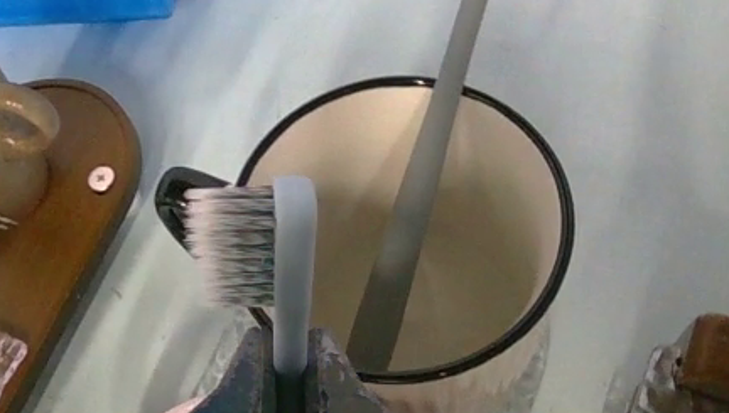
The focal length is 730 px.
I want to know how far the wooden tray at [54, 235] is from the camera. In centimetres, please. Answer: That's 28.5cm.
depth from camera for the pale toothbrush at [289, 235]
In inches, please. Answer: Around 3.9in.
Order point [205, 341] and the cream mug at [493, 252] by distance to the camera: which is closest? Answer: I'd say the cream mug at [493, 252].
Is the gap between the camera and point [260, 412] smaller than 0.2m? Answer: yes
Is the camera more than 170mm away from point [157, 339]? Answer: yes
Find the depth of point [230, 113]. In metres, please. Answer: I'd say 0.333m.
